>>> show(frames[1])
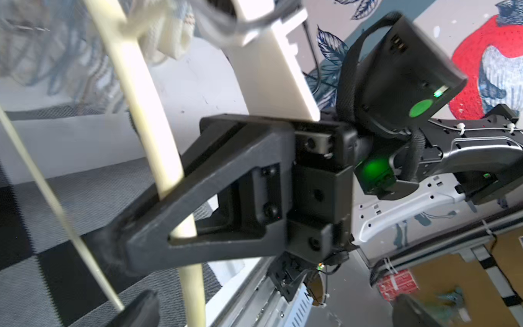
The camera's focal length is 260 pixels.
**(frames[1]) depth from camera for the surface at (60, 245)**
28.9 centimeters

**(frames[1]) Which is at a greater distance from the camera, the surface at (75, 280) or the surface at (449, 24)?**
the surface at (449, 24)

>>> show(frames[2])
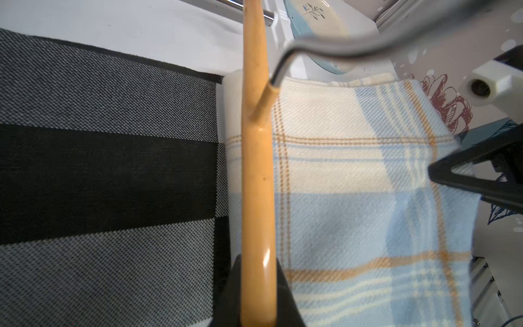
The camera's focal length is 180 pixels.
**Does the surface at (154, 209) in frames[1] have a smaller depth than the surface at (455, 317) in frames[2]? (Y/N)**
Y

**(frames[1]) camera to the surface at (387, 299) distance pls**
77.9 centimeters

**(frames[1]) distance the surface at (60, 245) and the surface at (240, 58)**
28.0 centimeters

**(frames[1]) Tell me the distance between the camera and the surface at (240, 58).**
14.8 centimeters

